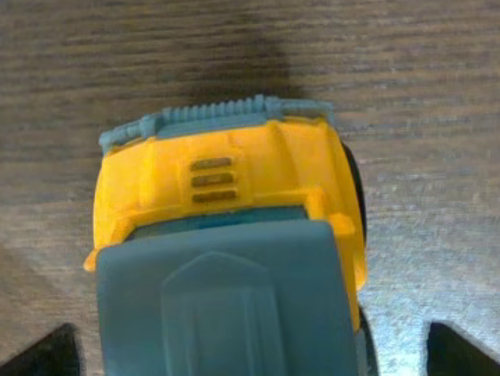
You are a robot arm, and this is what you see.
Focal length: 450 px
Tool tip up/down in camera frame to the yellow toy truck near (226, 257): up
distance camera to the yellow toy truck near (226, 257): 69 mm
